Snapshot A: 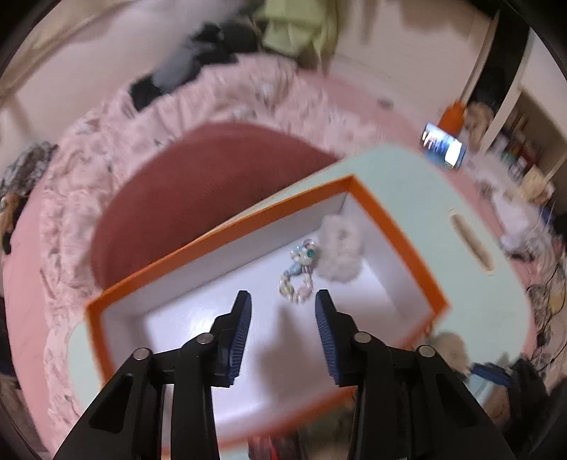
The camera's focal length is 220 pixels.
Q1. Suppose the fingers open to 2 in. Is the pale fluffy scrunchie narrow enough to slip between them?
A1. Yes

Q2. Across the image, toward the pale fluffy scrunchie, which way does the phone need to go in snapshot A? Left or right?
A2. left

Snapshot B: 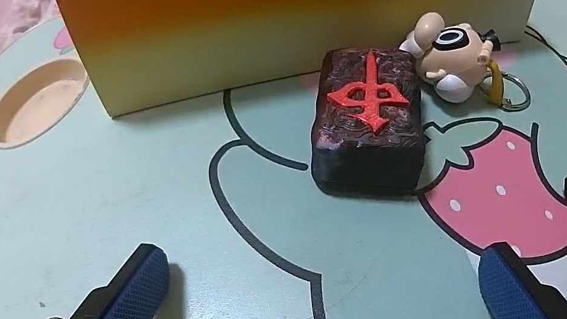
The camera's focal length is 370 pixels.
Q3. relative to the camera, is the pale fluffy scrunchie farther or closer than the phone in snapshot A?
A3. closer

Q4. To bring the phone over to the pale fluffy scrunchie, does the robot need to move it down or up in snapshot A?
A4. down

